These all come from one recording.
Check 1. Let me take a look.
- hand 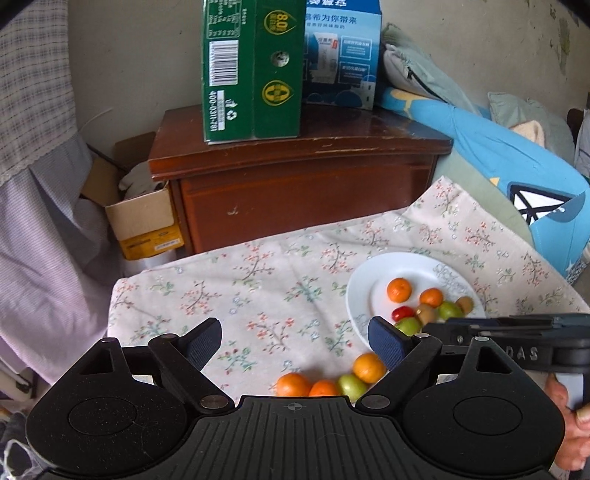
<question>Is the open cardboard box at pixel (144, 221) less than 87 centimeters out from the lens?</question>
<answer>yes</answer>
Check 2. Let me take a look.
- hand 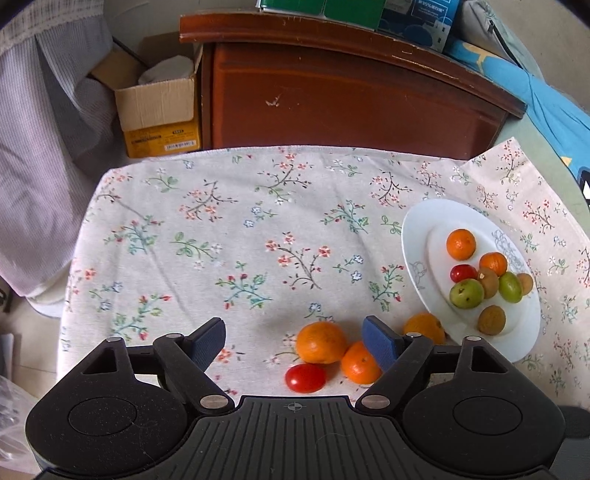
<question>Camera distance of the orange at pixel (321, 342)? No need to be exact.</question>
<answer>16 centimeters</answer>
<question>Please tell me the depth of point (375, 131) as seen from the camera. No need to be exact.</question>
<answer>32 centimeters</answer>
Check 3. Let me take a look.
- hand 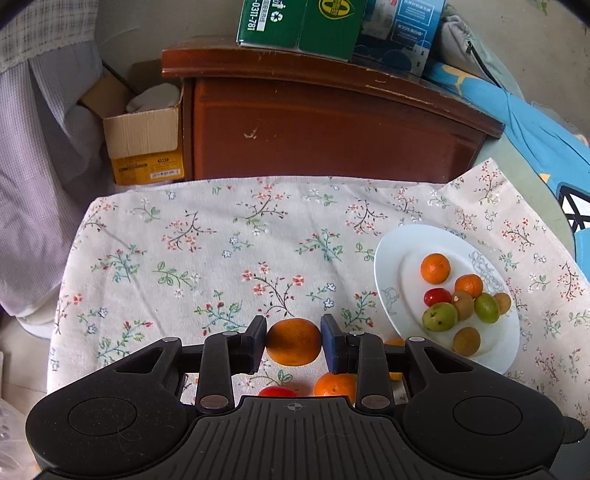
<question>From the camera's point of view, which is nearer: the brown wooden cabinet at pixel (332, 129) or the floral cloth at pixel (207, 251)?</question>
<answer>the floral cloth</answer>
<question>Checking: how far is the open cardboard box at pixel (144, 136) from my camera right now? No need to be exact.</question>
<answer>35 centimeters</answer>
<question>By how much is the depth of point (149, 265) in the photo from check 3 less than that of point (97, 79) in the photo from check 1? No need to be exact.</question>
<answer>21 centimeters</answer>
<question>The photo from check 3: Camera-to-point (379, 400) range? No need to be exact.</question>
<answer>6 centimeters</answer>
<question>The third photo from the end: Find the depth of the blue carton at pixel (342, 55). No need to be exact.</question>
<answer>46 centimeters</answer>
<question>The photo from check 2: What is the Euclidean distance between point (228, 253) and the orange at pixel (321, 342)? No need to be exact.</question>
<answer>11 centimeters</answer>
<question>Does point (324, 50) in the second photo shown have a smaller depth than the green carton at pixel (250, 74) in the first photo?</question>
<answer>yes</answer>
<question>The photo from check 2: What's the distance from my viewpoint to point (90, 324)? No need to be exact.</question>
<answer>16 centimeters</answer>
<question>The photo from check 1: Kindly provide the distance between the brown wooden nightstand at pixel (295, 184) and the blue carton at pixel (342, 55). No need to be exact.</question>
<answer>34 centimeters</answer>
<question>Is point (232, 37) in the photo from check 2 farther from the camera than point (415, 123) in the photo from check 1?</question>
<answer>no</answer>
